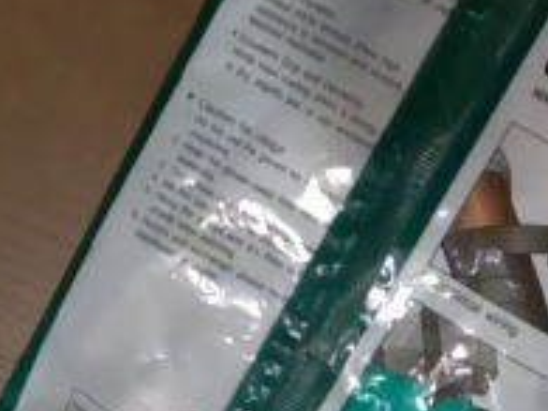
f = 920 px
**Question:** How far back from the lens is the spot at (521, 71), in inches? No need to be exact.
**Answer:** 8 in

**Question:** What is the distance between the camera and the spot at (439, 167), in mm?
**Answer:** 213 mm

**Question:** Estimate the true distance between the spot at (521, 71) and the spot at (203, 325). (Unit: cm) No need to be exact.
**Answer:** 10 cm

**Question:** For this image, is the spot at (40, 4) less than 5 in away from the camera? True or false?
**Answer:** false

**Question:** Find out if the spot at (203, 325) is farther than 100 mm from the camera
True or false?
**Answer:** true

